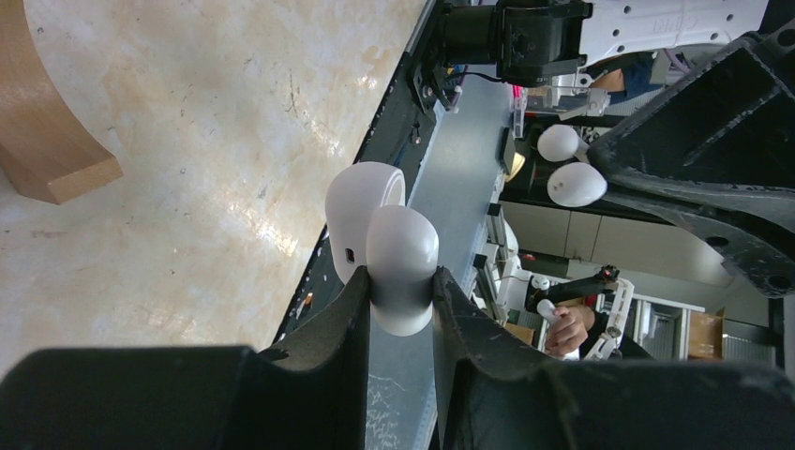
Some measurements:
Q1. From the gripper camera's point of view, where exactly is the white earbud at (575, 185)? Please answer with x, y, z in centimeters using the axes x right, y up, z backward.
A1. (5.4, 1.3, -12.8)

